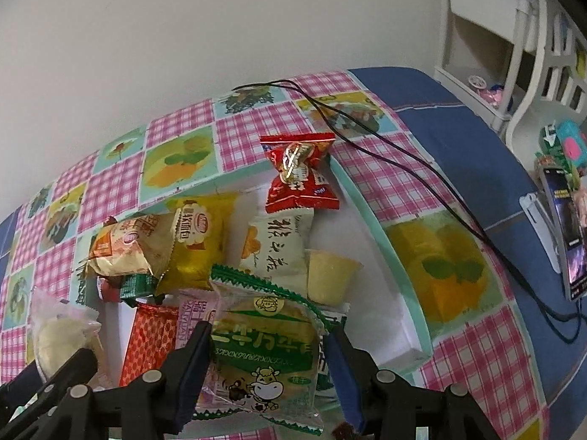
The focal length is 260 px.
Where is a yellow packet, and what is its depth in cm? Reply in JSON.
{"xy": [200, 218], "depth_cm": 21.3}
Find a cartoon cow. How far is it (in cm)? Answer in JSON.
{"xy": [266, 388], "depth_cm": 10.2}
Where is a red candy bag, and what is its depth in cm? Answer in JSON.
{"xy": [294, 156], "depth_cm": 21.9}
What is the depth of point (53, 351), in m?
0.121
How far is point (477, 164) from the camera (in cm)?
24.0
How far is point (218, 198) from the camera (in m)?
0.242
